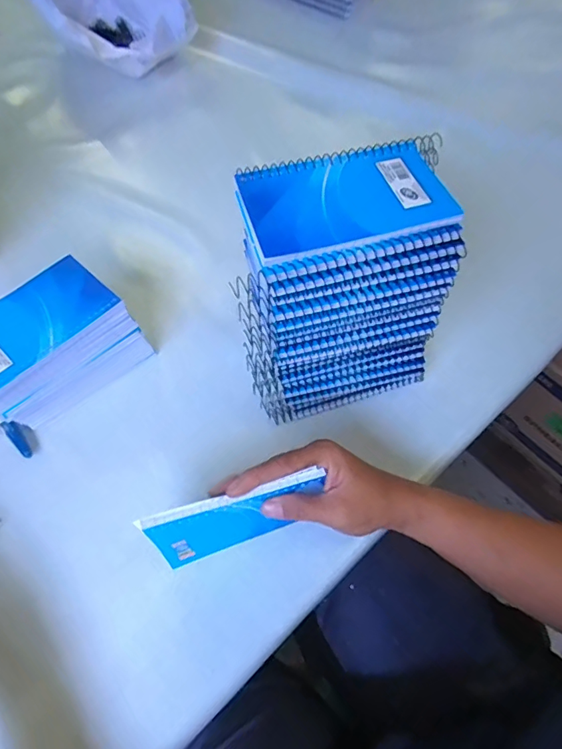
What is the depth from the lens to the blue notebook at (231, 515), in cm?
35.4
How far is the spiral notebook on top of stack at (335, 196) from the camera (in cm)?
31.1
